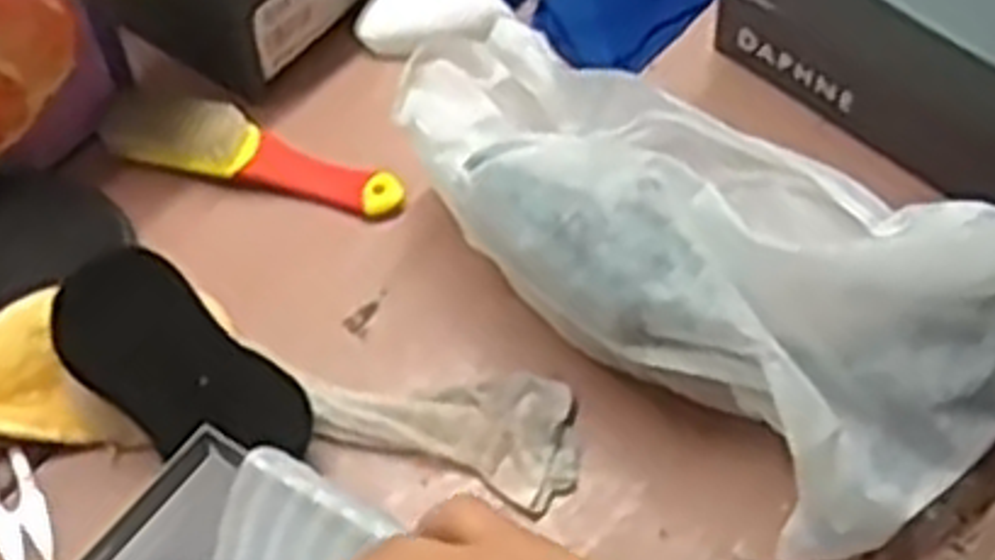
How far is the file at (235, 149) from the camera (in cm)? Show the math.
Edge pixels: (105, 119), (405, 191)
Actual size: about 15.7 cm
Size in the image = sqrt((405 - 105)^2 + (191 - 119)^2) = 309 px
Focal length: about 1420 px
Distance = focal length * actual size / size in the image = 1420 * 15.7 / 309 = 72.1 cm
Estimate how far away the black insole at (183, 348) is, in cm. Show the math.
Edge pixels: (89, 260), (302, 459)
Actual size: about 13.1 cm
Size in the image = sqrt((302 - 89)^2 + (459 - 260)^2) = 291 px
Distance = focal length * actual size / size in the image = 1420 * 13.1 / 291 = 63.9 cm
